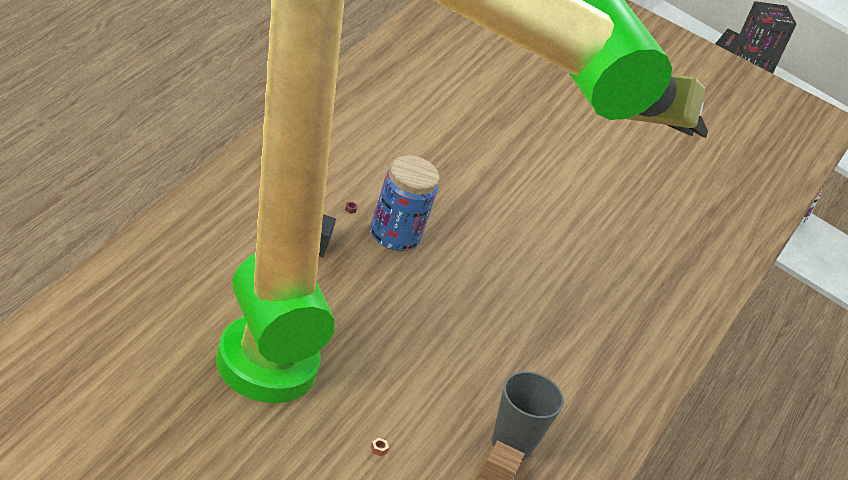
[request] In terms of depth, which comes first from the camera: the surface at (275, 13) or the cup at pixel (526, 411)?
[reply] The surface at (275, 13)
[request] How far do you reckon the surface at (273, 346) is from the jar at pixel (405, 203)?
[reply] Approximately 0.37 m
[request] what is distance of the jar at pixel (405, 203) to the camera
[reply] Approximately 2.33 m
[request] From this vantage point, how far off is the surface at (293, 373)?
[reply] Approximately 2.11 m
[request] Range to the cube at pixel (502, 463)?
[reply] Approximately 2.08 m
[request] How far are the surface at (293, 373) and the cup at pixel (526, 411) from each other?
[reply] Approximately 0.31 m
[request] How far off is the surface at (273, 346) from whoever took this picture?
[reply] Approximately 2.05 m
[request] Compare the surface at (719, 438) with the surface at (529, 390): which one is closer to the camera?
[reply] The surface at (529, 390)
